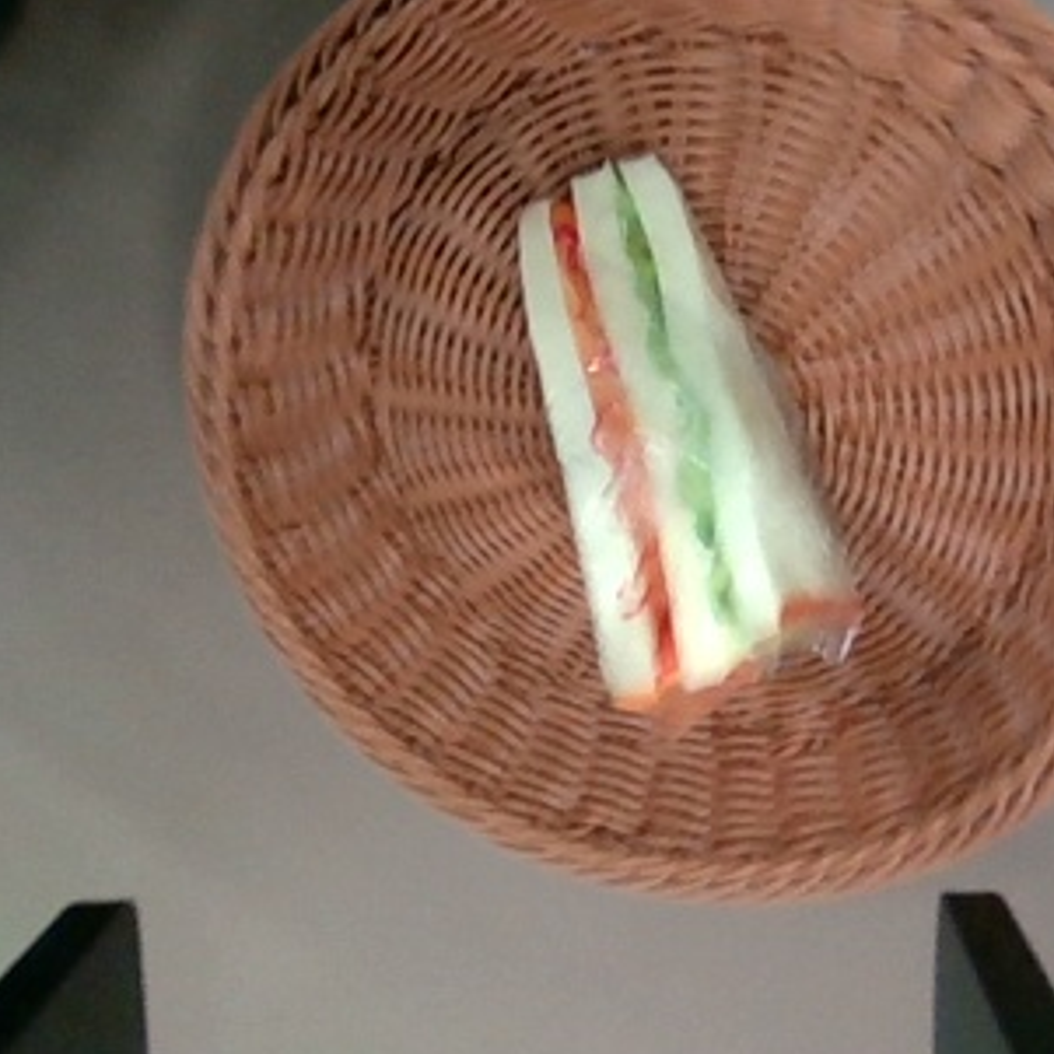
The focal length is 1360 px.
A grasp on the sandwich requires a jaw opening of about 62 mm.
